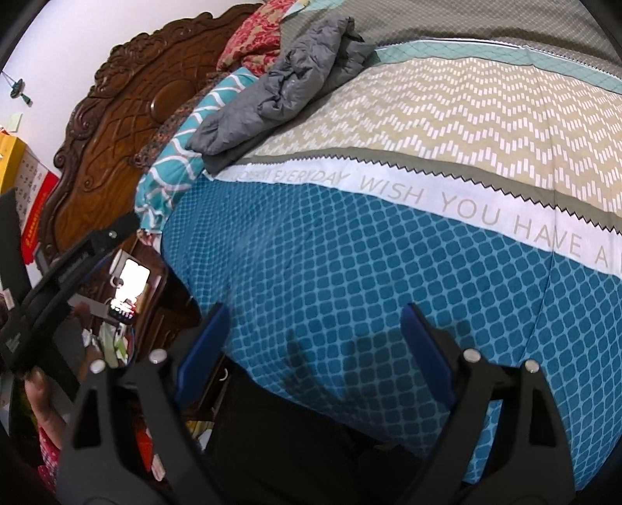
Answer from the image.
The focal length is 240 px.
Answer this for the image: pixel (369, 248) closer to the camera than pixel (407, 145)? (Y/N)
Y
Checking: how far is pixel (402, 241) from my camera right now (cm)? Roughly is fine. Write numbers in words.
nineteen centimetres
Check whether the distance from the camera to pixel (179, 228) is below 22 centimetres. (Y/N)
N
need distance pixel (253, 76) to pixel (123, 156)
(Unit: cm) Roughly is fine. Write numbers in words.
fifty-four centimetres
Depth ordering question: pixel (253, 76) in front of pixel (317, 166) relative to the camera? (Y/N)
N
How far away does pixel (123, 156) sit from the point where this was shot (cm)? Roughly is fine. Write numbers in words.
sixty-two centimetres
